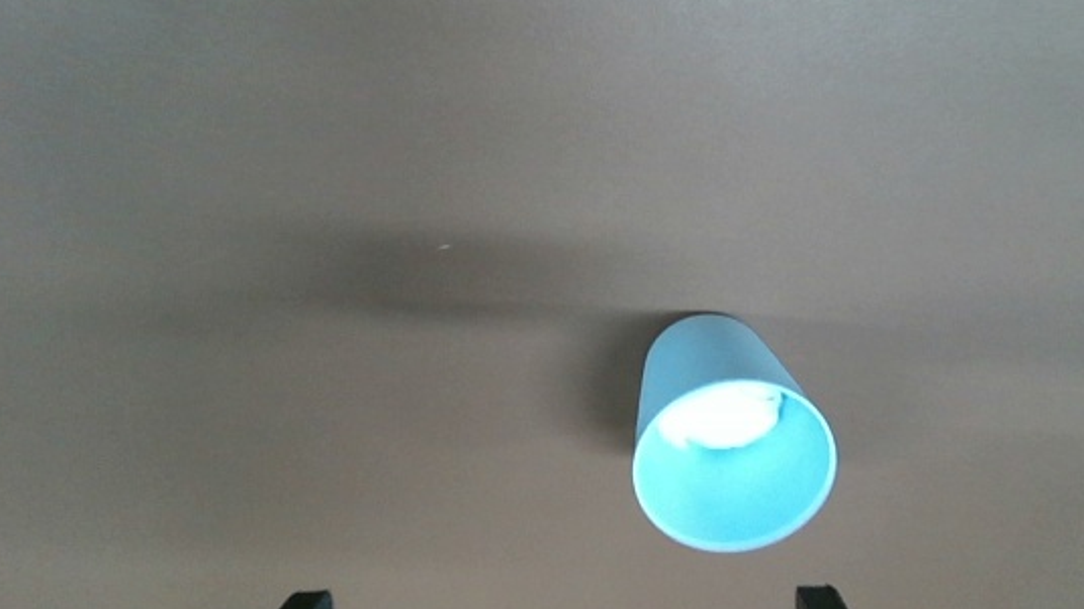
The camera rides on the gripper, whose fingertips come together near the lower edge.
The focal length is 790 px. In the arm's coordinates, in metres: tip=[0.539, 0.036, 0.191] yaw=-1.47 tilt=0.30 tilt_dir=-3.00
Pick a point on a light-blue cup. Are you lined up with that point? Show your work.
Light-blue cup: pixel (733, 456)
Spot straight below the gripper: (583, 268)
Error right in the picture ≈ 0.065 m
Error up in the picture ≈ -0.079 m
Picture right, in the arm's axes = (cos(yaw), sin(yaw)) = (cos(-1.47), sin(-1.47)) = (0.101, -0.995)
Picture up, in the arm's axes = (-sin(yaw), cos(yaw)) = (0.995, 0.101)
Move = error right · picture right + error up · picture up = 0.065 · (0.101, -0.995) + (-0.079) · (0.995, 0.101) = (-0.072, -0.073) m
Target = tip + move = (0.539, 0.036) + (-0.072, -0.073) = (0.467, -0.037) m
Distance to move = √((-0.072)² + (-0.073)²) = 0.103 m
Lined up (within 0.02 m)? 0.103 ≥ 0.02, so no
